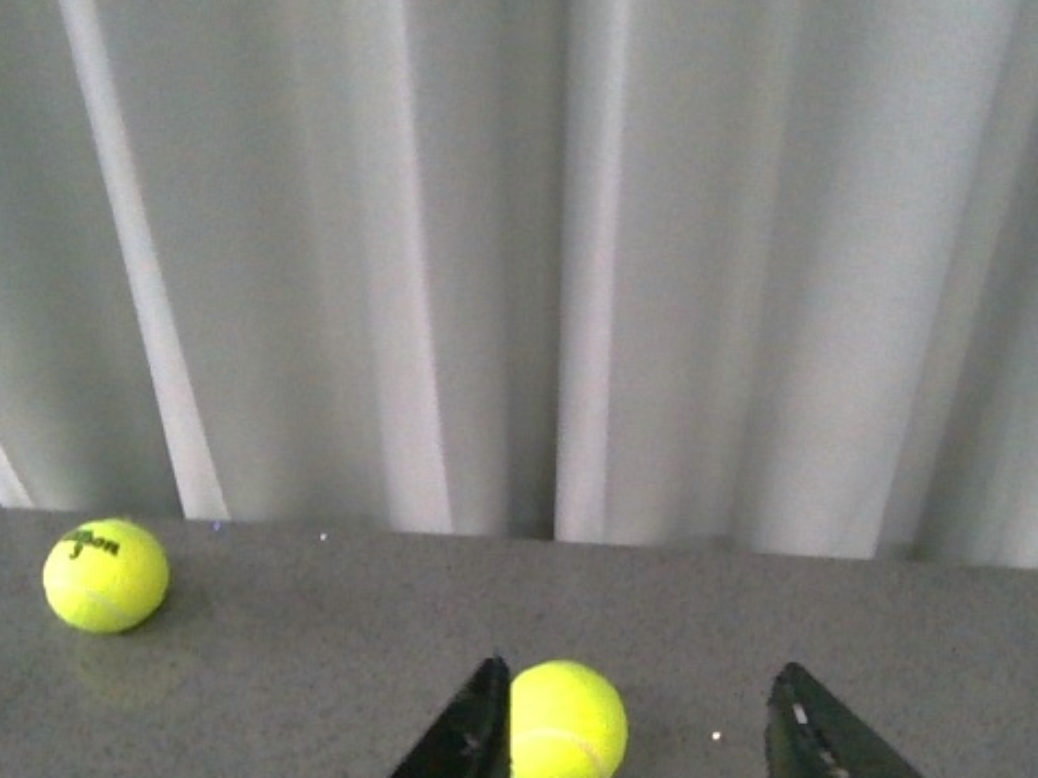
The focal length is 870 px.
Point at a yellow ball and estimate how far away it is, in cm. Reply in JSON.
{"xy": [107, 567], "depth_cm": 50.8}
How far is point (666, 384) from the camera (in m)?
0.573
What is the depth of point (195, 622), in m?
0.556
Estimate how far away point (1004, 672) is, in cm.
53.4
